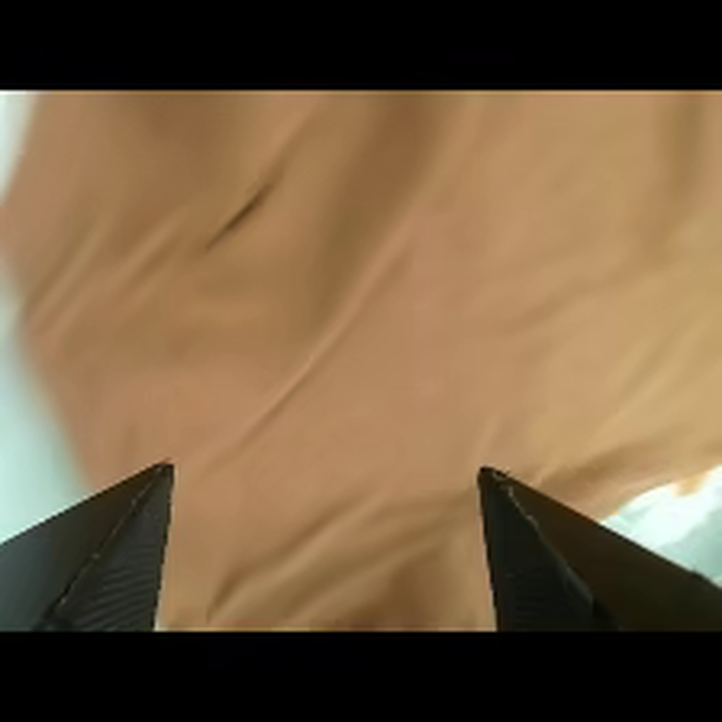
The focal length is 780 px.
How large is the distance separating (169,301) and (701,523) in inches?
17.85

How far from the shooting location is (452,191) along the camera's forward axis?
0.31m

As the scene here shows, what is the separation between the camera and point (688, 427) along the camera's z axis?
489 mm

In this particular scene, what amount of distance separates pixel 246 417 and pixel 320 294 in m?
0.06

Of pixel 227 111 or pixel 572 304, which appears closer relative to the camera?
pixel 227 111

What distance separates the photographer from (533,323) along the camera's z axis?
0.37 metres

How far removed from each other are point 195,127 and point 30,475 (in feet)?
0.43

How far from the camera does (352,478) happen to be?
0.35 meters

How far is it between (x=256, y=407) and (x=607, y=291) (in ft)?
0.65

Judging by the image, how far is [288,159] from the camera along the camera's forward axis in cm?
26.1

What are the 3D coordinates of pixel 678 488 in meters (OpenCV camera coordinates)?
(0.228, 0.077, 0.517)

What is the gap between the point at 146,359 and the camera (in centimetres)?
27.1

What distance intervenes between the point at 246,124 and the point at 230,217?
0.102ft

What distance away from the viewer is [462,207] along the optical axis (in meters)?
0.32

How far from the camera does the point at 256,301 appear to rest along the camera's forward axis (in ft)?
0.94

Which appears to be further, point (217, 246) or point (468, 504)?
point (468, 504)

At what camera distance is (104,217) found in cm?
23.8

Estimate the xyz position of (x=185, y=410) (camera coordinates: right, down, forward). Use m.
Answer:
(-0.056, 0.014, 0.289)

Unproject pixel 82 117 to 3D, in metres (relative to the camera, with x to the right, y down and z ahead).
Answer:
(-0.073, -0.073, 0.221)

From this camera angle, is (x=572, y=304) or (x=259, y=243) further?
(x=572, y=304)

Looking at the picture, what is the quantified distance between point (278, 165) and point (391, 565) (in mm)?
221
